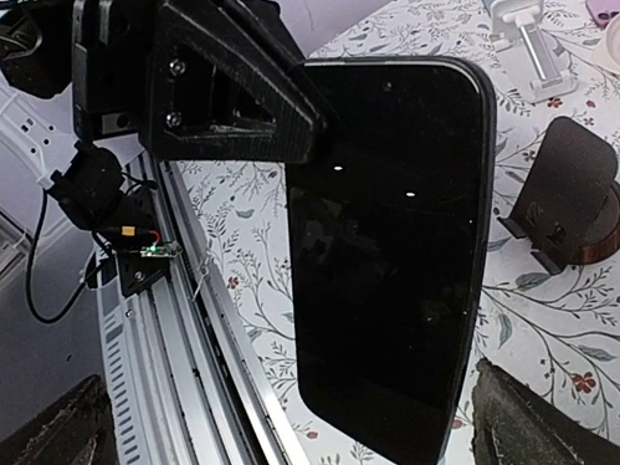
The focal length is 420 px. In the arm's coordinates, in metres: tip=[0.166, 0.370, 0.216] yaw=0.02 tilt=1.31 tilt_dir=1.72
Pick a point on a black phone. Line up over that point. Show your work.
Black phone: pixel (389, 210)
Where the gripper would land: (379, 448)
Gap right in the picture ≈ 0.033 m
Gap up in the picture ≈ 0.046 m
Picture right, in the arm's axes = (cos(yaw), sin(yaw)) = (cos(0.02), sin(0.02)) = (1.000, 0.020)
Picture up, in the arm's axes = (-sin(yaw), cos(yaw)) = (-0.020, 1.000)
Move = gap right × picture right + gap up × picture up = 0.033 × (1.000, 0.020) + 0.046 × (-0.020, 1.000) = (0.032, 0.047) m
New position = tip + move = (0.166, 0.370) + (0.032, 0.047) = (0.198, 0.417) m
Distance to move = √(0.032² + 0.047²) = 0.057 m
Already lined up (within 0.02 m)? 0.057 ≥ 0.02, so no
